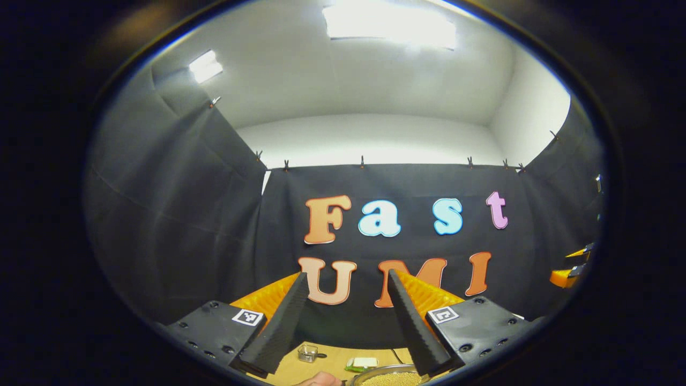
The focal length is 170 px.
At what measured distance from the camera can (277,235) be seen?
736 millimetres

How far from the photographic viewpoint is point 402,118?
1123 millimetres

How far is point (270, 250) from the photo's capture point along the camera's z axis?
716 millimetres

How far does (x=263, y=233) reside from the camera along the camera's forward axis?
29.07 inches

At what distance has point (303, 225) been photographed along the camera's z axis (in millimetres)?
750
